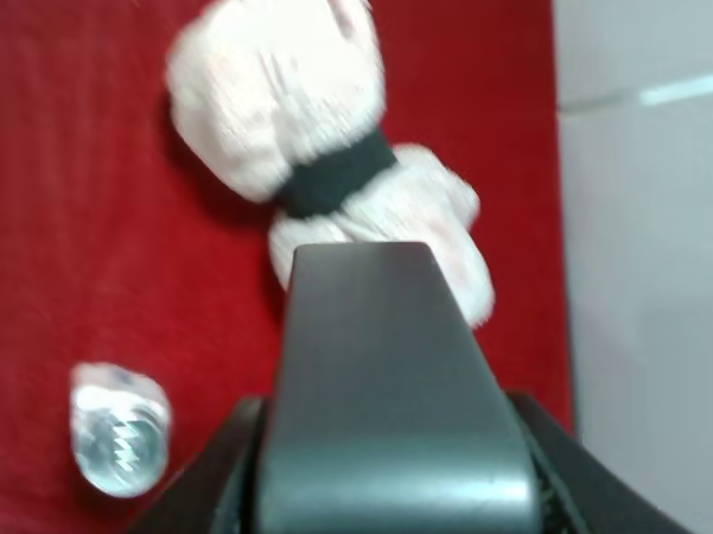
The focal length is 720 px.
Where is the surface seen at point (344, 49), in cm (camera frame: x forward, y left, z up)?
(31.3, 0.5, 9.4)

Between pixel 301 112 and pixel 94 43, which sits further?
pixel 94 43

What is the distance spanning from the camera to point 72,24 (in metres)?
0.338

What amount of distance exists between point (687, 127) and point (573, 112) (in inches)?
3.06

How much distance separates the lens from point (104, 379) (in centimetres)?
32.8

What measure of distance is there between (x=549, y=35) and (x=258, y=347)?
254 millimetres

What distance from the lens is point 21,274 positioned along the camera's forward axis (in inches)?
13.33

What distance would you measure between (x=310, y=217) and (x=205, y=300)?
0.251ft

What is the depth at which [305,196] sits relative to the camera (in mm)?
331

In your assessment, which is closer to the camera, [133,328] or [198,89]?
[198,89]

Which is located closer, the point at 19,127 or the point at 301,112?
the point at 301,112

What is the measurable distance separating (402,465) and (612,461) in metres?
0.404

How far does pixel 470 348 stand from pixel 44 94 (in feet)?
0.942

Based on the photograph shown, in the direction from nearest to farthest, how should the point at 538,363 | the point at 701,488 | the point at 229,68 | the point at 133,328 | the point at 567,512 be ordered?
the point at 567,512 < the point at 229,68 < the point at 133,328 < the point at 701,488 < the point at 538,363

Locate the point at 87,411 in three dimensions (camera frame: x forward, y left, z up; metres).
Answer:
(0.295, 0.109, -0.058)

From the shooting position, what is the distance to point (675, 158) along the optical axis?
0.385 metres

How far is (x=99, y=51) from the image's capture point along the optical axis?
0.343 m

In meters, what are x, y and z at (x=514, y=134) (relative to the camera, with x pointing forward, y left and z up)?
(0.432, -0.094, 0.079)

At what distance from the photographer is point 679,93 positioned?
1.239 ft

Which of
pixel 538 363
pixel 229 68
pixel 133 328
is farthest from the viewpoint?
pixel 538 363

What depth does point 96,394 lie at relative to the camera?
305 millimetres

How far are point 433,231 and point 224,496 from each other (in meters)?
0.249

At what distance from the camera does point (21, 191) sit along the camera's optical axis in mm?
336
